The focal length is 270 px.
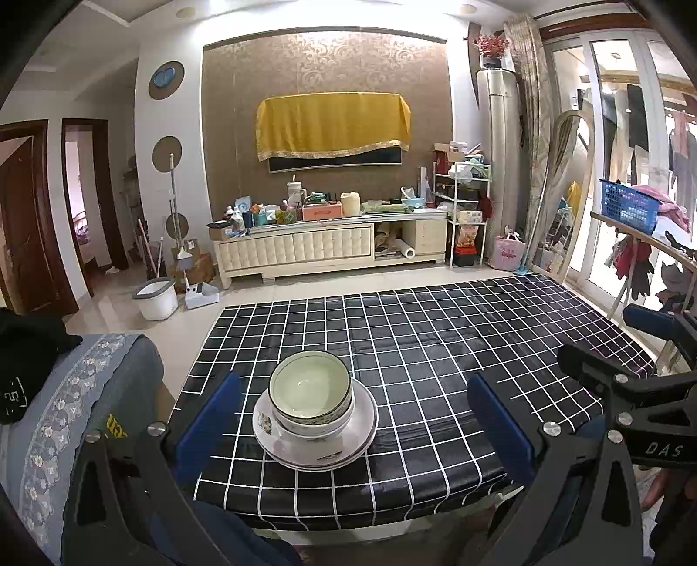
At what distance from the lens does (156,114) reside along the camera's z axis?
1385 mm

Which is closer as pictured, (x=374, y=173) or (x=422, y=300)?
(x=422, y=300)

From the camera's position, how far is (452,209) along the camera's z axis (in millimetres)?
1848

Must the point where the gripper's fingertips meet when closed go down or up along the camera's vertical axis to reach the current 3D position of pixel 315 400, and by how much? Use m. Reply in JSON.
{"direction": "down", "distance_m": 0.099}

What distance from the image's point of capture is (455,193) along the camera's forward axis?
1755 millimetres

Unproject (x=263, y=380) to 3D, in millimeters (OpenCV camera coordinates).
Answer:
(-171, 171, 474)

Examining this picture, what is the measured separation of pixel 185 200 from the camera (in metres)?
1.787

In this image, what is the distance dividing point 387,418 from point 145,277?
287.5 centimetres

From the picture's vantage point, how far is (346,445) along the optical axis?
0.307 m

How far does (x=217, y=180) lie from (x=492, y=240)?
89.48 inches

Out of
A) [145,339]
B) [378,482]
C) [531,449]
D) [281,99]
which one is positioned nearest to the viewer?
[531,449]

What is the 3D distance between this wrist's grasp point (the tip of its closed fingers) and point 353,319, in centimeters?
52.5

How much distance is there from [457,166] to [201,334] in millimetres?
1997

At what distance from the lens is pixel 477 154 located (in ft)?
5.639

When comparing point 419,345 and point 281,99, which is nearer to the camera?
point 419,345

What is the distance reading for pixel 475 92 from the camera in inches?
66.19

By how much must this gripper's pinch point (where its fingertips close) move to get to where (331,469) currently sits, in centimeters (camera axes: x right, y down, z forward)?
(-2.6, 18.5, 14.8)

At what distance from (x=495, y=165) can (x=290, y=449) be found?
223.5cm

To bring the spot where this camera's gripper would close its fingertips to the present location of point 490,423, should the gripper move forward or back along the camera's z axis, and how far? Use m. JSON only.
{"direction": "back", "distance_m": 0.045}

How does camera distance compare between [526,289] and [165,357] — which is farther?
[165,357]

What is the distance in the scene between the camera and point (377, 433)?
36.6 cm

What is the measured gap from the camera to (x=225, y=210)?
75.88 inches

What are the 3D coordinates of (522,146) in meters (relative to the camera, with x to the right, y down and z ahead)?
(1.442, -1.238, 1.673)

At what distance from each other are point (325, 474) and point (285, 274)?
1673 mm

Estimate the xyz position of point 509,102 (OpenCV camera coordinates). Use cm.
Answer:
(124.9, -150.1, 143.9)

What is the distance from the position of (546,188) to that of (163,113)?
10.712 feet

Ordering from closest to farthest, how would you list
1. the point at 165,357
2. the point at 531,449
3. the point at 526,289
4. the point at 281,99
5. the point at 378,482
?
the point at 531,449, the point at 378,482, the point at 526,289, the point at 165,357, the point at 281,99
